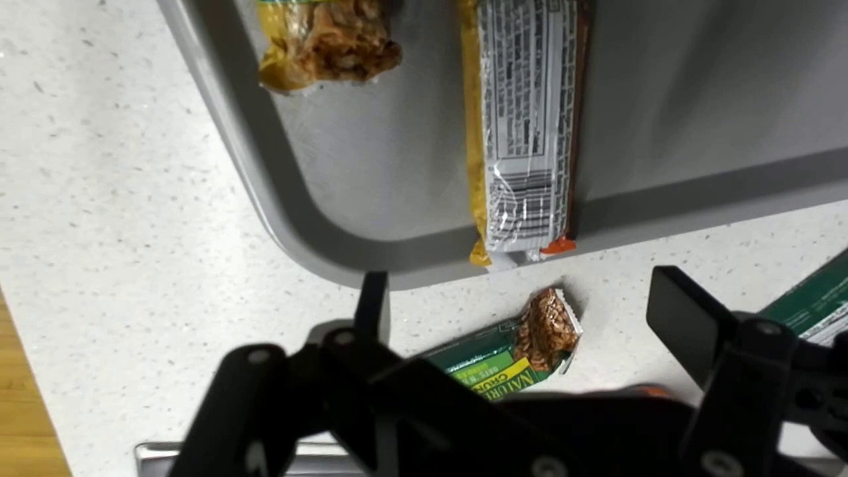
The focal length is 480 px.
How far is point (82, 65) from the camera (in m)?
0.184
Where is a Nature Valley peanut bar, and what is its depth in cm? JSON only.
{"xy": [499, 360], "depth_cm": 26.7}
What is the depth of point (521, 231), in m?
0.203
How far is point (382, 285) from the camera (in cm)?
14.2
